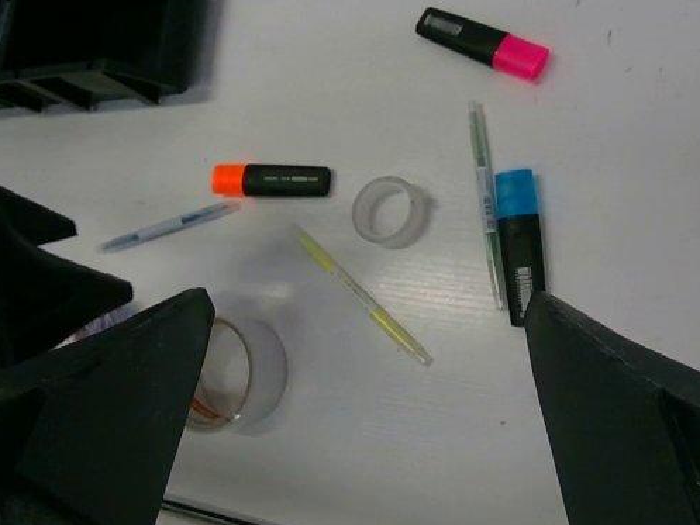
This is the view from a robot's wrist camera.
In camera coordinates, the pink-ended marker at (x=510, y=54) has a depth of 39.2 cm.
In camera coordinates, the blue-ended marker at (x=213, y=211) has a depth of 47.3 cm.
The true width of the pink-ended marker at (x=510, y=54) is 2.5 cm.
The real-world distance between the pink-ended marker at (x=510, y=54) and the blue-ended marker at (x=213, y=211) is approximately 27.3 cm.
